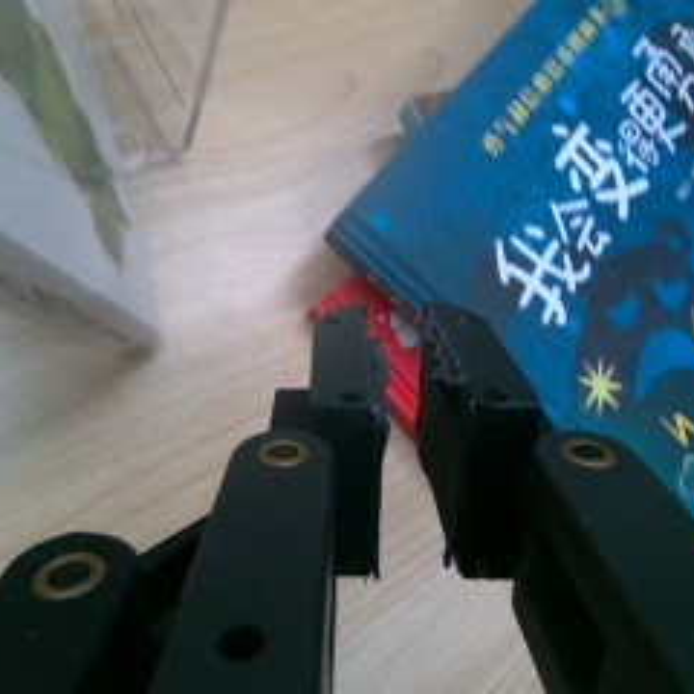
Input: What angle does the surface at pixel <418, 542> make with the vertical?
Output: approximately 90 degrees
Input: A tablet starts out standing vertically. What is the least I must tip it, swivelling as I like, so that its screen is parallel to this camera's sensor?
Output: approximately 66 degrees
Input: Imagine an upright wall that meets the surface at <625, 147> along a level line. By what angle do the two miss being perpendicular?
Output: approximately 0 degrees
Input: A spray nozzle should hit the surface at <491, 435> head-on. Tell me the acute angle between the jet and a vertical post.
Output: approximately 35 degrees
